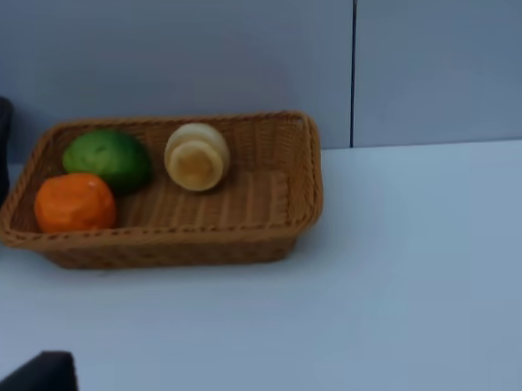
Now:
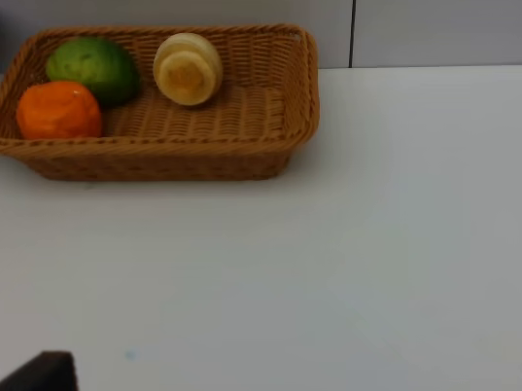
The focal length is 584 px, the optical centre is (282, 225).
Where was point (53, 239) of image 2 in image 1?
[69, 328]
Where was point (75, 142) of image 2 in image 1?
[90, 234]
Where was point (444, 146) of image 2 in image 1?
[447, 223]
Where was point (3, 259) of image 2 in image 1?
[20, 350]
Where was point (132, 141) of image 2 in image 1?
[145, 231]
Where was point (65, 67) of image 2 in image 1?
[81, 159]
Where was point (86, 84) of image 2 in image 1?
[100, 175]
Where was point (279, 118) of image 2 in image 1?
[285, 200]
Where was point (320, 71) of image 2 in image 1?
[323, 153]
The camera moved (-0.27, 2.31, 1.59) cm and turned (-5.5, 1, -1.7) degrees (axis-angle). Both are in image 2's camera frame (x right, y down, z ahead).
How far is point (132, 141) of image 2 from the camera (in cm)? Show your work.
Match in image 1: (145, 231)
Lens distortion: small
Corrected for the turn = (145, 231) rotated by (5.5, -1, 1.7) degrees = (134, 170)
Parallax in y = 170 − 141 = 29 px
Pixels from centre = 170 − 225 = -55 px
Depth = (focal length × move down − pixels from centre × move ahead) ÷ parallax = (584 × 2.31 − (-55) × 1.59) ÷ 29 = (1349.04 − (-87.45)) ÷ 29 = 1436.49 ÷ 29 = 49.5 cm
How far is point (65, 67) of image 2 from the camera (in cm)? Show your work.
Match in image 1: (81, 159)
Lens distortion: small
Corrected for the turn = (81, 159) rotated by (5.5, -1, 1.7) degrees = (69, 95)
Parallax in y = 95 − 67 = 28 px
Pixels from centre = 95 − 225 = -130 px
Depth = (focal length × move down − pixels from centre × move ahead) ÷ parallax = (584 × 2.31 − (-130) × 1.59) ÷ 28 = (1349.04 − (-206.7)) ÷ 28 = 1555.74 ÷ 28 = 55.6 cm
